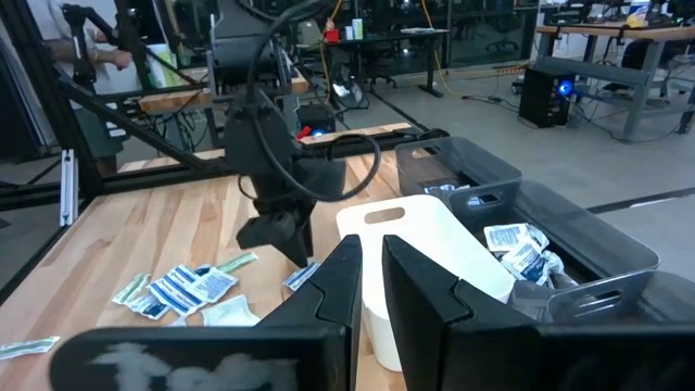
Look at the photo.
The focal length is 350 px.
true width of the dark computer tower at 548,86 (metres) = 0.40
